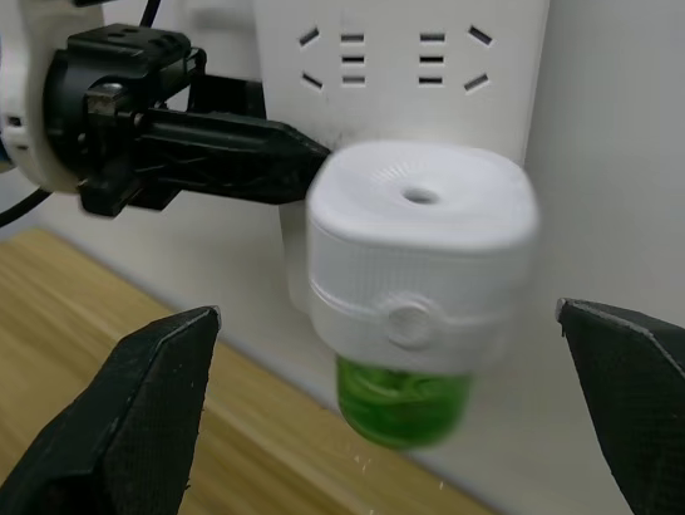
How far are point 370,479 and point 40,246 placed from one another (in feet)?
1.474

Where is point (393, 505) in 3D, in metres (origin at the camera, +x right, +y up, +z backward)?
(0.033, -0.161, -0.311)

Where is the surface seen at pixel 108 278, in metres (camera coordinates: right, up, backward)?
(-0.235, -0.021, -0.491)

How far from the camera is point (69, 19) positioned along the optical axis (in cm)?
16.5

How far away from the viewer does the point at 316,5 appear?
0.479 feet

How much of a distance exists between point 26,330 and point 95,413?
460 millimetres

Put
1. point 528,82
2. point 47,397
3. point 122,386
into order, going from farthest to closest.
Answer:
point 47,397, point 528,82, point 122,386

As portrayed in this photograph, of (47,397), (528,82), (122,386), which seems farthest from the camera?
(47,397)

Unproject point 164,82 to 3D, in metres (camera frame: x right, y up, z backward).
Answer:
(-0.062, 0.061, -0.171)

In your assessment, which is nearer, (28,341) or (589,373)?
(589,373)

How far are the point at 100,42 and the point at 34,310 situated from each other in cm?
39.0

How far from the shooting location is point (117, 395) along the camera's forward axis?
0.067m

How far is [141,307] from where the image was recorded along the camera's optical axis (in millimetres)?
455

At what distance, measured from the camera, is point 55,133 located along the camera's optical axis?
0.531 ft

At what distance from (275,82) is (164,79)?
1.59 inches

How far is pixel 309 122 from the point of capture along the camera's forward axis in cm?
16.7

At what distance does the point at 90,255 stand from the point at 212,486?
315 millimetres

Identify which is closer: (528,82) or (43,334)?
(528,82)

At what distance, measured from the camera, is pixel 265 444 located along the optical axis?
345mm

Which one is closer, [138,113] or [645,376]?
[645,376]

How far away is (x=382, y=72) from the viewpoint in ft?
0.490

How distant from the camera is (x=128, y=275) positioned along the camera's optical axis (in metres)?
0.493

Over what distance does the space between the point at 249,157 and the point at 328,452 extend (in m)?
0.249
